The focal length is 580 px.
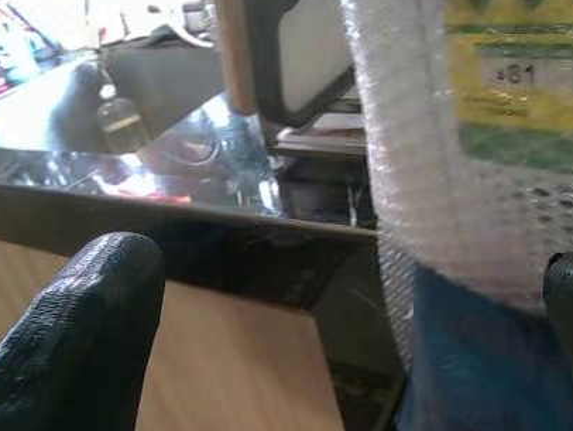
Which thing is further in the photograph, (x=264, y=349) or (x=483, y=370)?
(x=264, y=349)

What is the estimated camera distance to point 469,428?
29.7cm

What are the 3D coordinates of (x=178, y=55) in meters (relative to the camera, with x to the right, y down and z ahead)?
(-0.189, -0.281, 1.013)

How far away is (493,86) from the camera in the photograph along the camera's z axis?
0.163m

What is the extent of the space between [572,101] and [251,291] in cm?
39.6

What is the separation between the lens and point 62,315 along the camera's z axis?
0.232 ft

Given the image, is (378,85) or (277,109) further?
(277,109)

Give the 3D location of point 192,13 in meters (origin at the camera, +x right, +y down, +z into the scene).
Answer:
(-0.172, -0.371, 1.054)

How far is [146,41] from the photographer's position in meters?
1.157

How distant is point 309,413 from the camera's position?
1.895 feet

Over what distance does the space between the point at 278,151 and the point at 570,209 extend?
1.203 feet

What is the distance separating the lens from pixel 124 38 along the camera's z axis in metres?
1.214

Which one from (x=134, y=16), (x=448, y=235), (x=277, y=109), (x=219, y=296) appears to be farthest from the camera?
(x=134, y=16)

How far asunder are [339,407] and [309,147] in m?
0.245

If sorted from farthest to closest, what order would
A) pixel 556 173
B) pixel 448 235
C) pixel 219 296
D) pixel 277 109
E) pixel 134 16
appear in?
pixel 134 16 > pixel 219 296 > pixel 277 109 > pixel 448 235 > pixel 556 173

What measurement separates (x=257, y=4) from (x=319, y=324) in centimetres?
26.4

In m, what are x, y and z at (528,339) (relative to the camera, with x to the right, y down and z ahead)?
(0.099, 0.051, 0.232)

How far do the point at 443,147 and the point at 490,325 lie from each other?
98mm

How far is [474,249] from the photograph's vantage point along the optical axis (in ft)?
0.697

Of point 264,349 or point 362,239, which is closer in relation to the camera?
point 362,239

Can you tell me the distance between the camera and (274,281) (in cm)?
50.6

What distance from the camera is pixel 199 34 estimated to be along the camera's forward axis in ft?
3.477

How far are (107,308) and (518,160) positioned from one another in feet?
0.455
